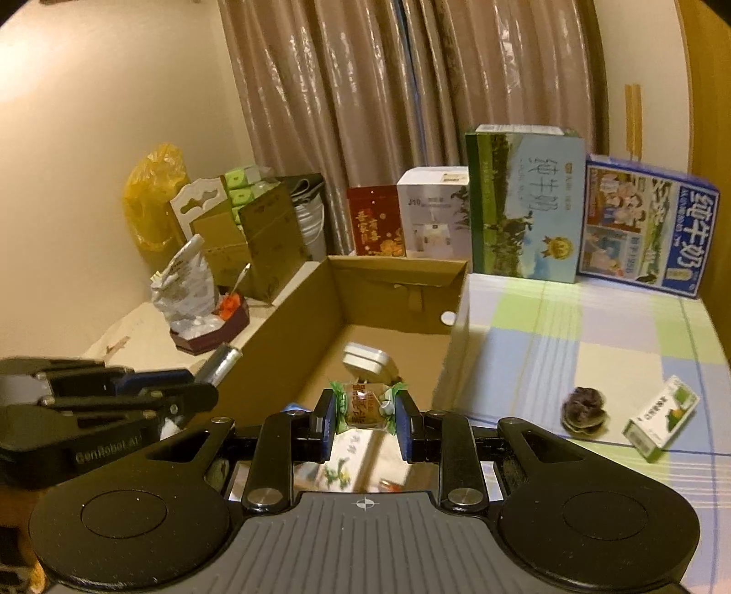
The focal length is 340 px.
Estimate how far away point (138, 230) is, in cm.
129.7
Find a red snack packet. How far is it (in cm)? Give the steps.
Pixel: (374, 205)
Opposite edges: (351, 225), (400, 219)
Size in the image = √((400 − 351)² + (225 − 219)²) = 49 px
True size ≈ 10.0 cm
Depth = focal length × true size / size in the image = 340 × 10.0 / 49 = 69.4 cm
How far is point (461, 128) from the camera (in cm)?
127.0
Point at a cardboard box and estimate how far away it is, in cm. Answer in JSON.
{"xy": [270, 242], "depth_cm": 130.4}
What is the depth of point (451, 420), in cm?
9.2
